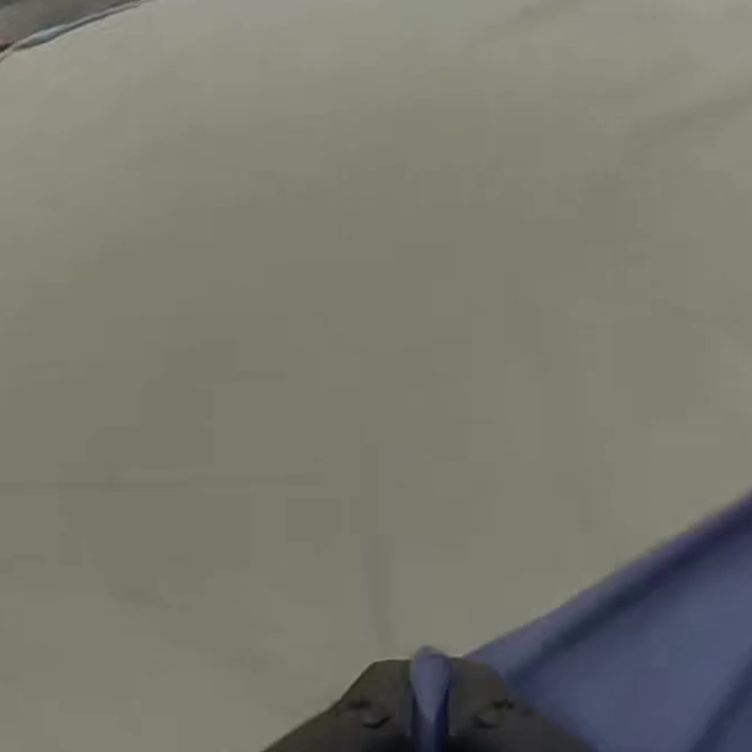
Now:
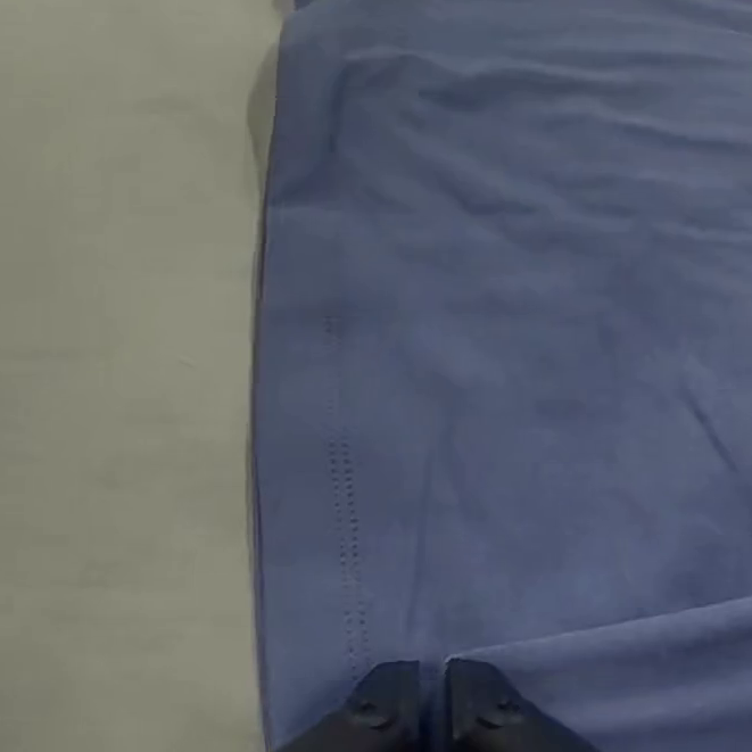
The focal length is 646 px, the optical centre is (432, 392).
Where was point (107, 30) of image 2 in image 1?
out of view
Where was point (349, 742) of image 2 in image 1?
on the gripper
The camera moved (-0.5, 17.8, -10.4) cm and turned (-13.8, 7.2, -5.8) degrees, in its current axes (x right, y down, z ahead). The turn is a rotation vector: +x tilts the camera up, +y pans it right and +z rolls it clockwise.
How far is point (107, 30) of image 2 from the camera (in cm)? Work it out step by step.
Match in image 1: out of view, so can't triangulate
Depth by eye: about 21.9 cm
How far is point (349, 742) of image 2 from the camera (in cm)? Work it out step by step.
Match in image 1: it moves with the camera, so can't triangulate
Depth by eye: about 9.7 cm
